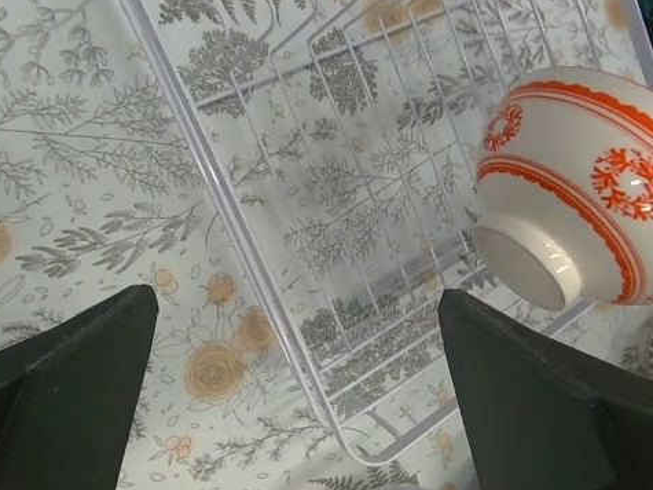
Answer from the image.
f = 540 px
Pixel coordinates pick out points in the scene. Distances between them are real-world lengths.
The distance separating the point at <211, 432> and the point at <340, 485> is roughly 10.9 cm.
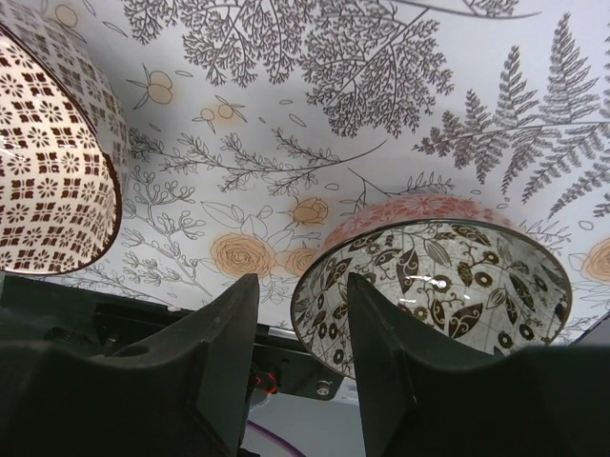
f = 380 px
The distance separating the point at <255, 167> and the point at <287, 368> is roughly 18.8 cm.
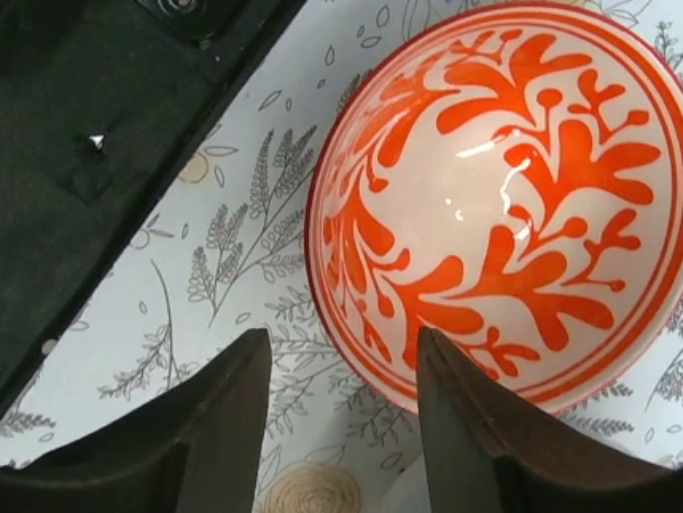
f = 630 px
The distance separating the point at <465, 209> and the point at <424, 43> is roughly 7.2 cm.
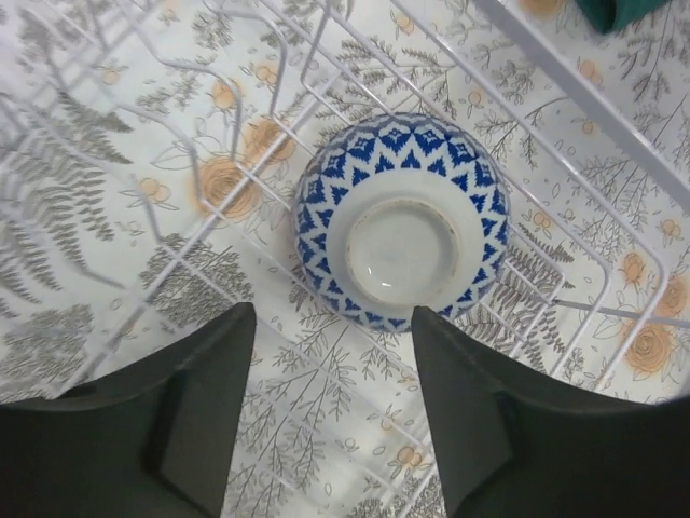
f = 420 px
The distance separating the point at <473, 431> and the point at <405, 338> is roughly 18.4 cm.
